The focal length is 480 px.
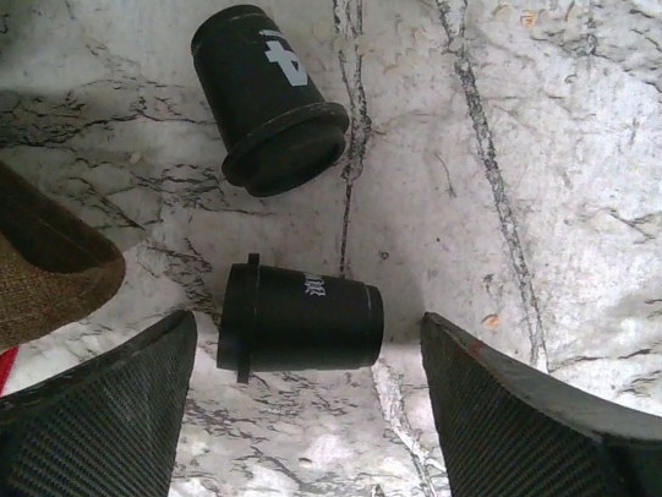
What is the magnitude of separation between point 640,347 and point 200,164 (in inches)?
5.86

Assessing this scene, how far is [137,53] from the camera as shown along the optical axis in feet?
0.481

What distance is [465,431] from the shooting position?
0.104 m

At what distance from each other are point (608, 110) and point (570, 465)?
0.388 ft

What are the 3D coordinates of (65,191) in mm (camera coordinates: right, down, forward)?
(-86, -19, 152)

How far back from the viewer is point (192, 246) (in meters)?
0.152

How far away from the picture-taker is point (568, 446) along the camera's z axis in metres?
0.063

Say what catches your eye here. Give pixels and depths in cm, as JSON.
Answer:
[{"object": "black capsule", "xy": [302, 318], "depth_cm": 12.4}]

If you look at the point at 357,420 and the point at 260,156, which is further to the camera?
the point at 357,420

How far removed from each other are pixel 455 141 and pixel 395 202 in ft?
0.083

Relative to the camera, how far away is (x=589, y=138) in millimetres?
145

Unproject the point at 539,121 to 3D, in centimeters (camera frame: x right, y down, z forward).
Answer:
(6.2, -3.7, 14.5)

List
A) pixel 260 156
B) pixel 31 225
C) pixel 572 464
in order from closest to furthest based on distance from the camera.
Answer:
pixel 572 464 < pixel 260 156 < pixel 31 225

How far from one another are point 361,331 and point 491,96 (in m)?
0.080

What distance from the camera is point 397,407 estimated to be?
0.156 m

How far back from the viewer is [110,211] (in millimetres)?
152

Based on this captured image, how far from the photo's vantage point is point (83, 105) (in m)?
0.149
